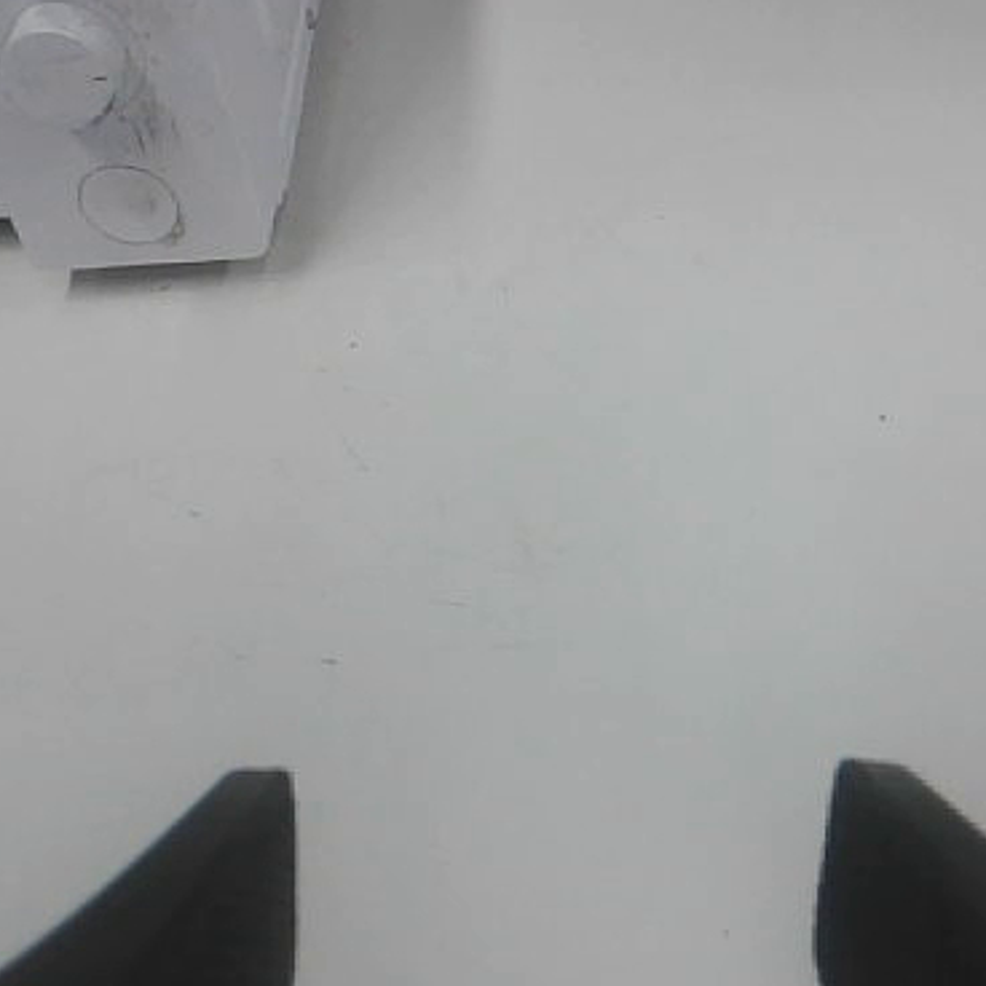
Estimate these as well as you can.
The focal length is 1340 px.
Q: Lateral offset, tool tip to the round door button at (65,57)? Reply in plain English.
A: With respect to the gripper tips, the lateral displacement of the round door button at (65,57) is 15.1 centimetres to the left.
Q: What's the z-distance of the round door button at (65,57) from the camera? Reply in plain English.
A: Looking through the camera, the round door button at (65,57) is about 43.4 centimetres away.
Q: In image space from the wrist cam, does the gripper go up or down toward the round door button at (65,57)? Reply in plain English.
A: For the jaws to point directly at the round door button at (65,57), the camera frame direction is up.
